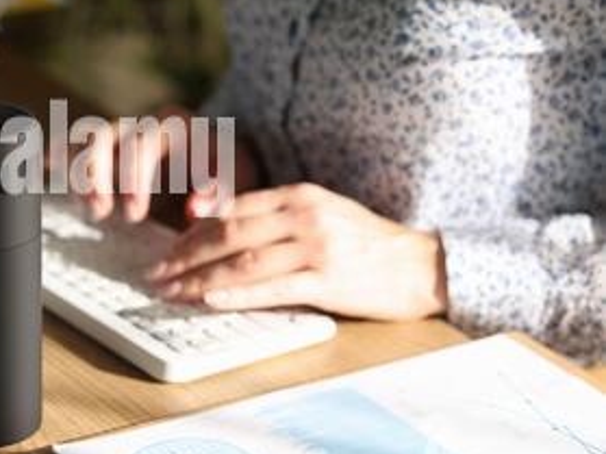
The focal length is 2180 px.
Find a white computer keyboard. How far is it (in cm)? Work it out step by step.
Pixel: (144, 318)
Endpoints: (44, 250), (324, 339)
Size in the image = √((324 - 44)² + (339 - 250)²) = 294 px
Physical size ≈ 17.2 cm
Depth = focal length · physical size / size in the image = 2180 · 17.2 / 294 = 127.5 cm
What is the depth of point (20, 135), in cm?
107.3
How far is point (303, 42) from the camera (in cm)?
148.3
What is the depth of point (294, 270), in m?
1.298
